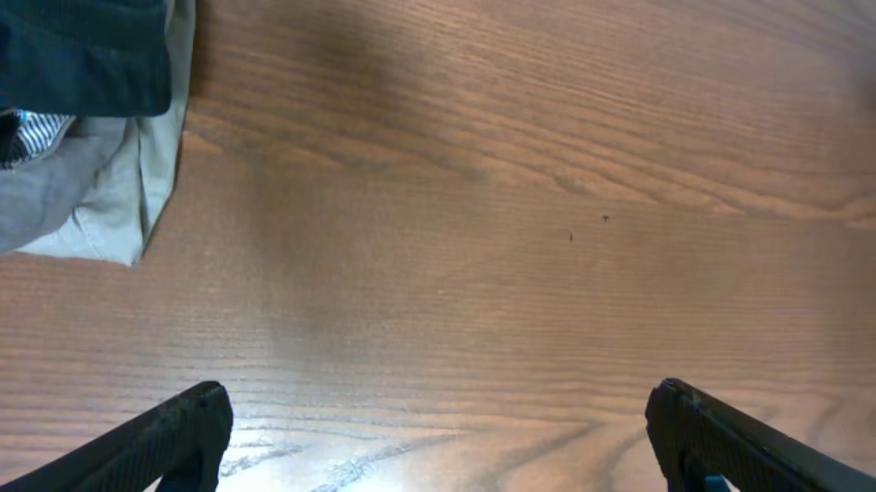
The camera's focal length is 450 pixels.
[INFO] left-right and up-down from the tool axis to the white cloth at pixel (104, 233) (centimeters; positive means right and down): (-17.6, 2.3)
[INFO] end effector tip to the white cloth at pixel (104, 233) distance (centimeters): 22.6
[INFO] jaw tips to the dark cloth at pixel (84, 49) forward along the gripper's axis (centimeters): 13.2
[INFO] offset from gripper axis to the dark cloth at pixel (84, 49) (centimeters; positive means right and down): (-15.0, -6.5)
